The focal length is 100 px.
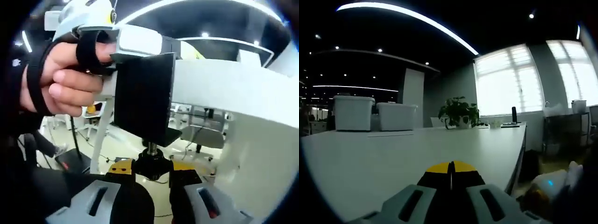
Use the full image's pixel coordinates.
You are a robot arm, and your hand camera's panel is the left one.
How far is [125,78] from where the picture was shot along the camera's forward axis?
6.5 centimetres

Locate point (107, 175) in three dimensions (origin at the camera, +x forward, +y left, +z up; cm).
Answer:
(6.4, 3.8, -5.3)

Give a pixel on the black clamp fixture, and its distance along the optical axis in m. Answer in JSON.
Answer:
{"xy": [143, 96], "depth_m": 0.056}

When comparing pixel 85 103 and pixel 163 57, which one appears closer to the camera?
pixel 163 57

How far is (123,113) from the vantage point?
0.068m

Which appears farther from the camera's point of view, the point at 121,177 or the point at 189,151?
the point at 189,151

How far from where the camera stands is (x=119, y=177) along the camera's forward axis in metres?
0.065

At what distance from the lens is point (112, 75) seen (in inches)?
3.10

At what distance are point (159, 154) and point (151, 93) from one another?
67 millimetres

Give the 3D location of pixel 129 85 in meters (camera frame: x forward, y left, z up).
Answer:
(0.063, 0.016, 0.017)

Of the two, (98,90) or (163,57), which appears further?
(98,90)

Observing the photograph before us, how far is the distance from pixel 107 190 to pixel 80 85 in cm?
8.5

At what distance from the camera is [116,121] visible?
0.074 metres

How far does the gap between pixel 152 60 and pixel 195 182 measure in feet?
0.296

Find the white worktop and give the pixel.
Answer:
(234, 89)

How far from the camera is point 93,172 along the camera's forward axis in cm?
61.9

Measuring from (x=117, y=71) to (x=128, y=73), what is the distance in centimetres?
1.5

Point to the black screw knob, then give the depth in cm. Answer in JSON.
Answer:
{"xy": [152, 164], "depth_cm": 8.8}

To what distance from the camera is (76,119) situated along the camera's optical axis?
4.609 ft

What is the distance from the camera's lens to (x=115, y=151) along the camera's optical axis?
1.179 metres
